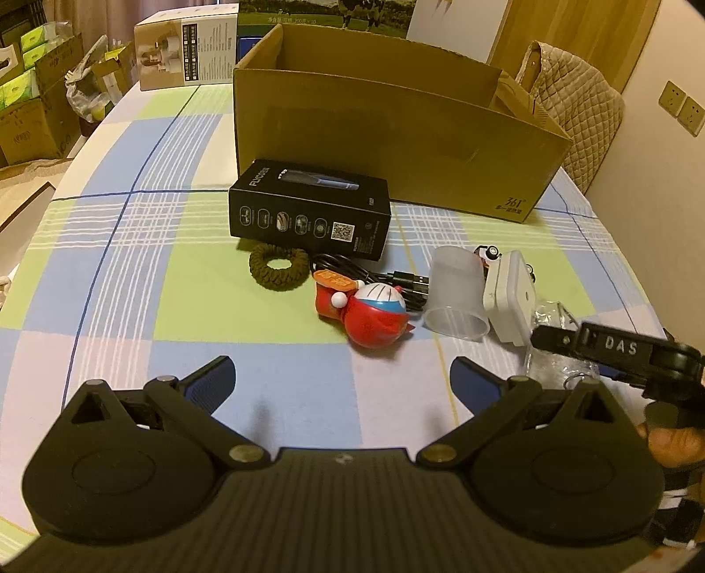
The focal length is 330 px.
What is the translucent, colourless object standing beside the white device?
It is an upside-down plastic cup.
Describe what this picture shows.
A black gripper reaches over a checked tabletop holding a large cardboard box, a smaller black box, a red figurine, a dark ring-shaped band, black cables, a clear cup and a few other small items.
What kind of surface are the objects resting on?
They are on a table covered with a plaid cloth in blue, green, white and pale pink.
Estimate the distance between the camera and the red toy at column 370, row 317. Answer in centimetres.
around 21.1 centimetres
